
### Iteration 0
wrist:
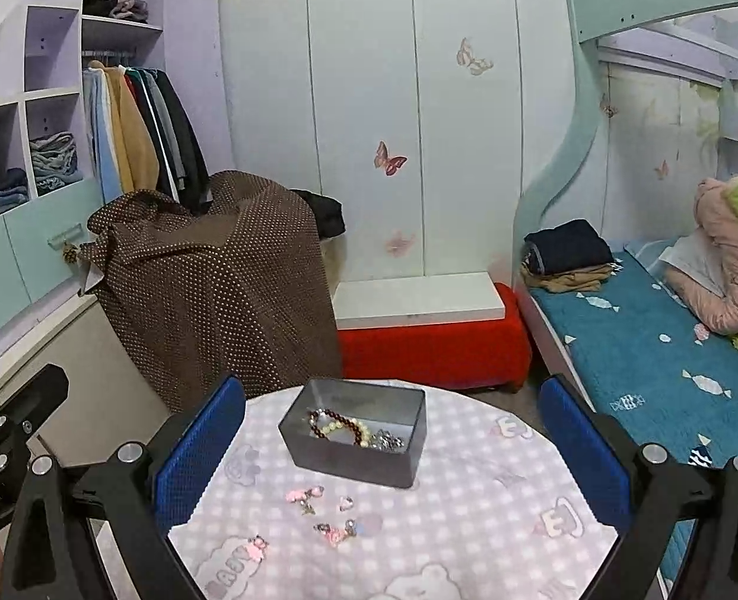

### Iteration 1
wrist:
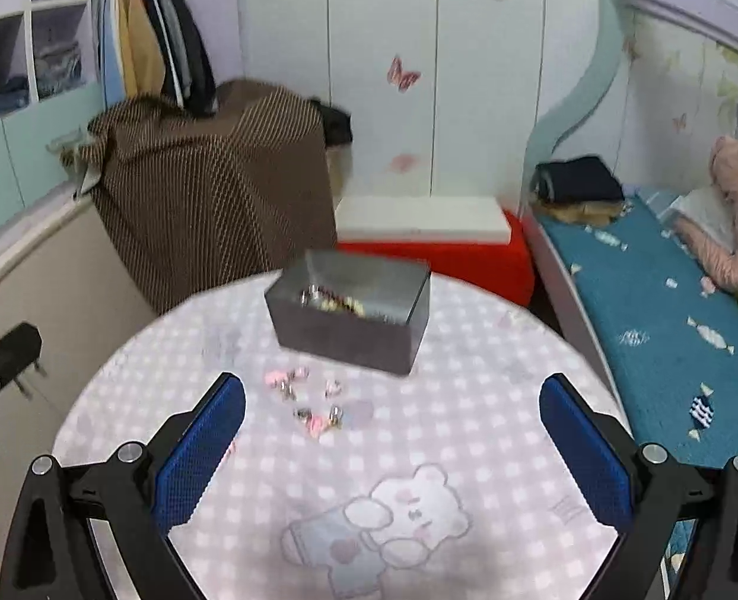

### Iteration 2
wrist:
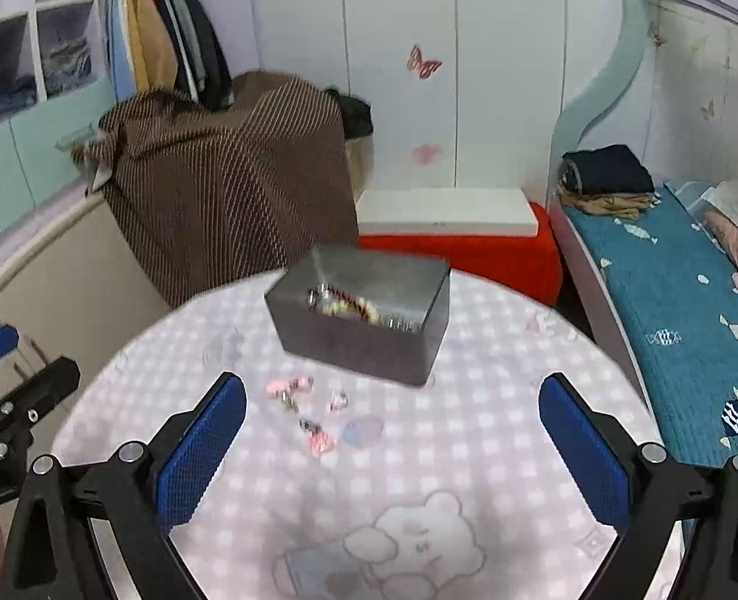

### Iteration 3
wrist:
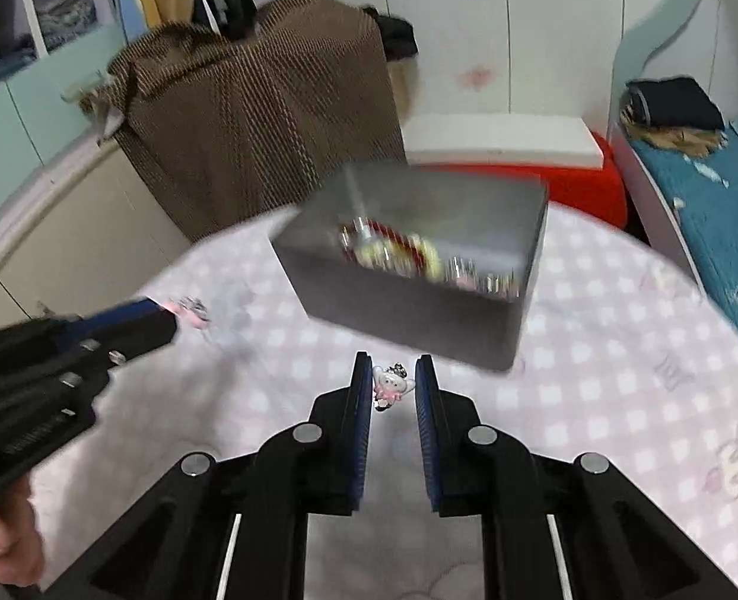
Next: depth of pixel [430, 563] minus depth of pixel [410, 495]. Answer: approx. -25 mm
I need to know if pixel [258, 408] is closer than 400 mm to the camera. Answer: yes
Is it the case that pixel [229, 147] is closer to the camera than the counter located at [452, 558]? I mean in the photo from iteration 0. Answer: no
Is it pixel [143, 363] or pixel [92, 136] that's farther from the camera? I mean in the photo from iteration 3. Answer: pixel [92, 136]
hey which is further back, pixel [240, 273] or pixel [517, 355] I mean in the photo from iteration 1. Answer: pixel [240, 273]
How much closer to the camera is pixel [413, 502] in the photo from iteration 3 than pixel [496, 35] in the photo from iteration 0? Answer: 865 mm
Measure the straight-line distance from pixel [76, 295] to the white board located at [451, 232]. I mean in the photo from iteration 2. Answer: approx. 1098 mm
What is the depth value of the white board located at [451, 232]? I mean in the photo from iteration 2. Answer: approx. 1147 mm
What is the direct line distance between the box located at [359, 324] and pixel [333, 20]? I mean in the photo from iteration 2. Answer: approx. 1248 mm
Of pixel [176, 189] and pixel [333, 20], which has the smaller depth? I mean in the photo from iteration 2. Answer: pixel [176, 189]
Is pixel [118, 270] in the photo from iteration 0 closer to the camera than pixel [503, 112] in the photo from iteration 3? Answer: yes
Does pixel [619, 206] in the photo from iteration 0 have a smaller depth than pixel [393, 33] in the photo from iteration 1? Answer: no
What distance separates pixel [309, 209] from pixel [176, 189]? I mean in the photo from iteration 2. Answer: approx. 329 mm
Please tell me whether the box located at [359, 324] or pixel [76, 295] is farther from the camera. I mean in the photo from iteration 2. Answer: pixel [76, 295]
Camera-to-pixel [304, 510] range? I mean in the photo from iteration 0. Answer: approx. 341 mm
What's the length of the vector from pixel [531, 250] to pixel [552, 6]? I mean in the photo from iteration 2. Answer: approx. 885 mm
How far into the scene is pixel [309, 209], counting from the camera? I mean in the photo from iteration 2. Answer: approx. 874 mm
